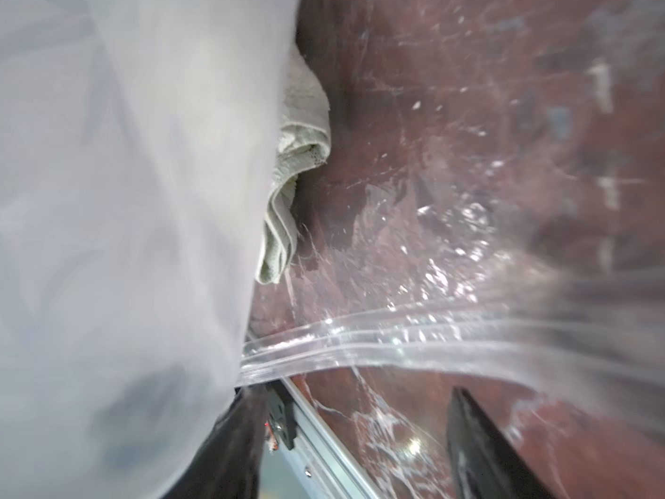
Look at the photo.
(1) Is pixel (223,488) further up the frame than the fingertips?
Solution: No.
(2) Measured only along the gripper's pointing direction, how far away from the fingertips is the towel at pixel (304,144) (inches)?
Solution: 3.8 in along the approach axis.
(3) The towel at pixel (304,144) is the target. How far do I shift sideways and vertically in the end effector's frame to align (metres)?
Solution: Go 0.028 m to the left and 0.047 m up.
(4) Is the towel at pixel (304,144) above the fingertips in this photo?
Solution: Yes.
